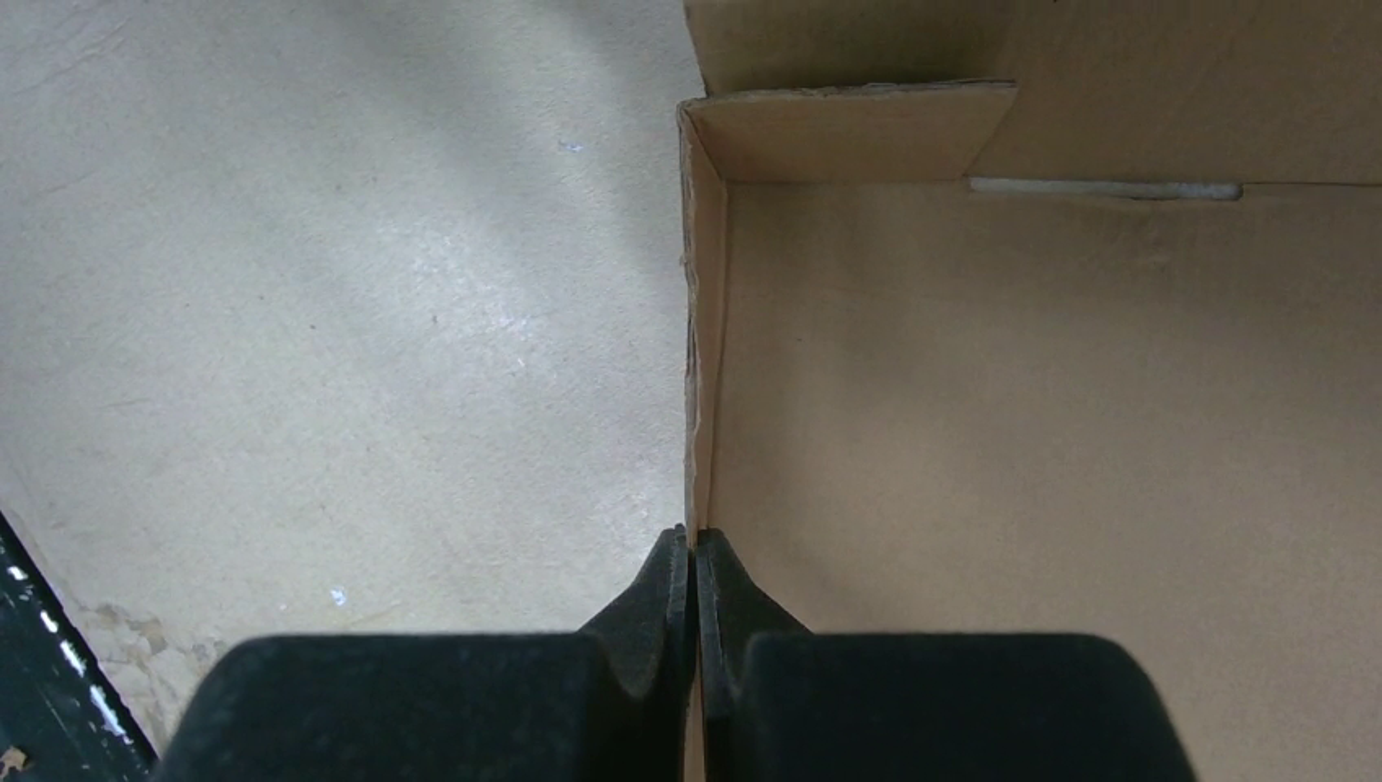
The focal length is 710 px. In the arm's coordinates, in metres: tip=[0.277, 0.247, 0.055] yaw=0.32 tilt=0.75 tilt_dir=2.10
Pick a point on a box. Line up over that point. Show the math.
Box: at (1034, 378)
Going straight down, the gripper lands at: (726, 485)
Gap right in the picture ≈ 0.076 m
Gap up in the picture ≈ 0.030 m
Picture right, in the arm's axes = (cos(yaw), sin(yaw)) = (cos(0.32), sin(0.32)) = (0.949, 0.315)
Picture up, in the arm's axes = (-sin(yaw), cos(yaw)) = (-0.315, 0.949)
Move = gap right × picture right + gap up × picture up = 0.076 × (0.949, 0.315) + 0.030 × (-0.315, 0.949) = (0.063, 0.052) m
Goal = tip + move = (0.277, 0.247) + (0.063, 0.052) = (0.340, 0.299) m
Distance to move = √(0.063² + 0.052²) = 0.082 m
Lined up before moving (within 0.02 m)? 0.082 ≥ 0.02, so no
